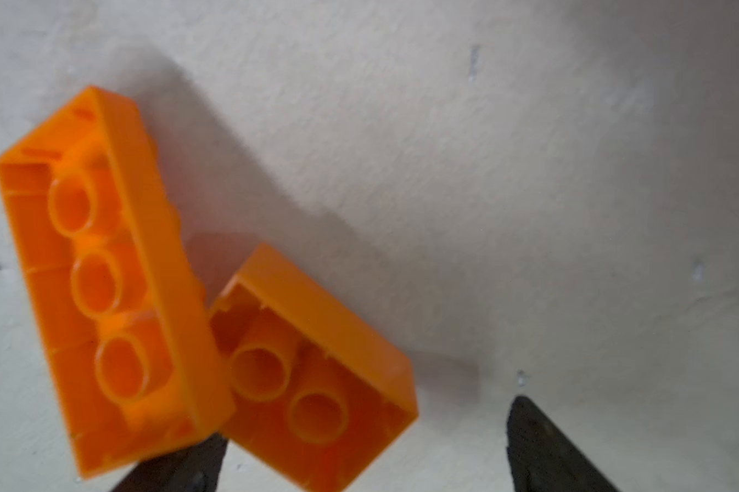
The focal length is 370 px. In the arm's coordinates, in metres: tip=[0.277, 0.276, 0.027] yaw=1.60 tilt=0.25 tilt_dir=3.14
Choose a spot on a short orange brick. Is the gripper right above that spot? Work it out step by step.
Short orange brick: pixel (318, 378)
Where the gripper would land: (361, 429)
Gap right in the image ≈ -0.009 m
Gap up in the image ≈ 0.020 m
Image right, in the arm's axes = (cos(yaw), sin(yaw)) = (cos(1.60), sin(1.60)) = (-0.029, 1.000)
Image up, in the arm's axes = (-sin(yaw), cos(yaw)) = (-1.000, -0.029)
Move = gap right × image right + gap up × image up = -0.009 × (-0.029, 1.000) + 0.020 × (-1.000, -0.029) = (-0.020, -0.010) m
Goal = tip + move = (0.277, 0.276) + (-0.020, -0.010) = (0.257, 0.266) m
Distance to move = √((-0.020)² + (-0.010)²) = 0.022 m
Lined up (within 0.02 m)? 0.022 ≥ 0.02, so no
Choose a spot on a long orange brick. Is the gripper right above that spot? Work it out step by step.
Long orange brick: pixel (112, 281)
Where the gripper would land: (361, 429)
Gap right in the image ≈ -0.051 m
Gap up in the image ≈ 0.041 m
Image right, in the arm's axes = (cos(yaw), sin(yaw)) = (cos(1.60), sin(1.60)) = (-0.029, 1.000)
Image up, in the arm's axes = (-sin(yaw), cos(yaw)) = (-1.000, -0.029)
Move = gap right × image right + gap up × image up = -0.051 × (-0.029, 1.000) + 0.041 × (-1.000, -0.029) = (-0.040, -0.052) m
Goal = tip + move = (0.277, 0.276) + (-0.040, -0.052) = (0.237, 0.224) m
Distance to move = √((-0.040)² + (-0.052)²) = 0.066 m
Lined up (within 0.02 m)? 0.066 ≥ 0.02, so no
